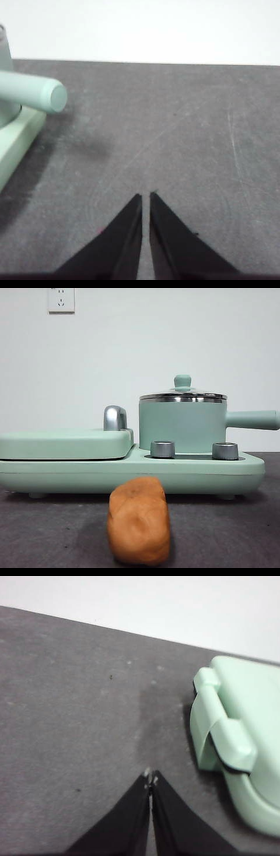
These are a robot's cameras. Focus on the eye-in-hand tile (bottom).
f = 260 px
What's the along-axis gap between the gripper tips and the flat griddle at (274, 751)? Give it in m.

approximately 0.095 m

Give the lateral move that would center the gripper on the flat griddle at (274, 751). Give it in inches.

right 4.1 in

